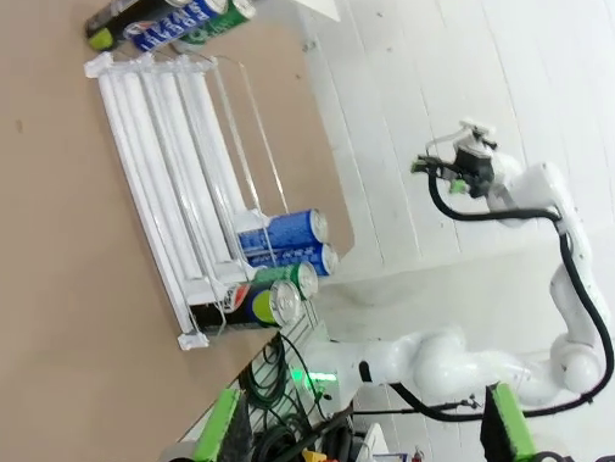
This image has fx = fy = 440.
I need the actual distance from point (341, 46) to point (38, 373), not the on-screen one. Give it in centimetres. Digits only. 188.4
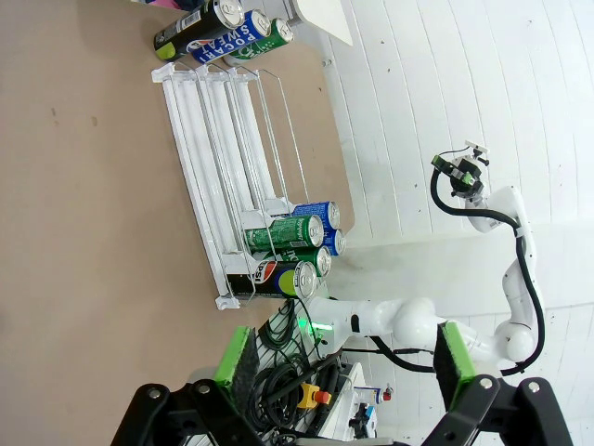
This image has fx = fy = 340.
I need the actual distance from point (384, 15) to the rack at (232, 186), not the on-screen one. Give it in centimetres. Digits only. 165.5
